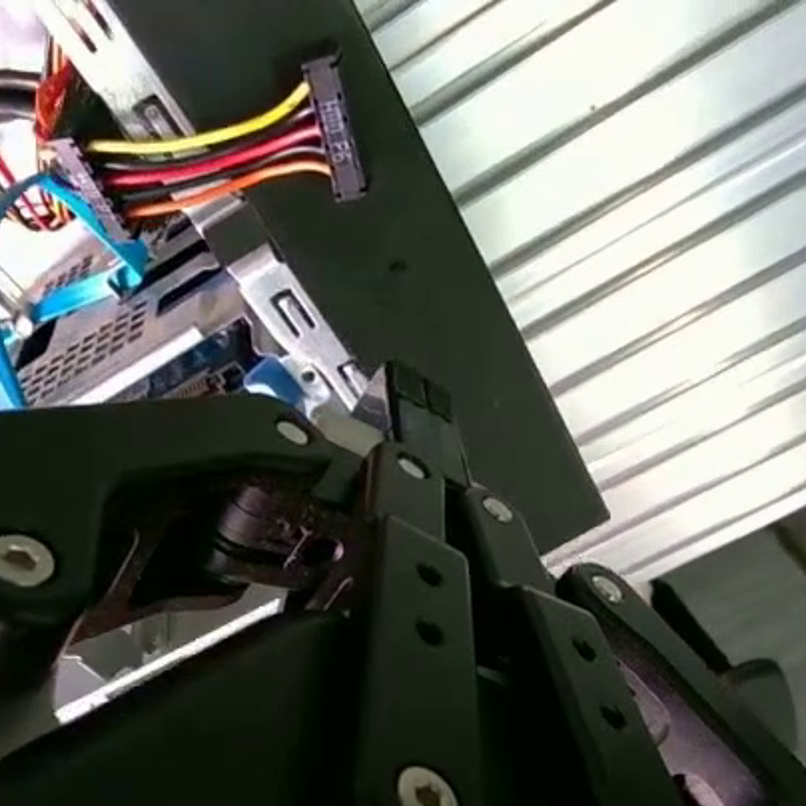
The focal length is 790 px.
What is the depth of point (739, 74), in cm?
32.8
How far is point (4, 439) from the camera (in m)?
0.083
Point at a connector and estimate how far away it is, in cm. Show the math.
Position in the image: (322, 70)
Endpoints: (319, 58), (352, 200)
Size in pixels = sqrt((352 - 319)**2 + (200 - 58)**2) = 146 px
True size ~ 2.4 cm
Distance = focal length * true size / size in pixels = 790 * 2.4 / 146 = 13.0 cm
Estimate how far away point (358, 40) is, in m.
0.142
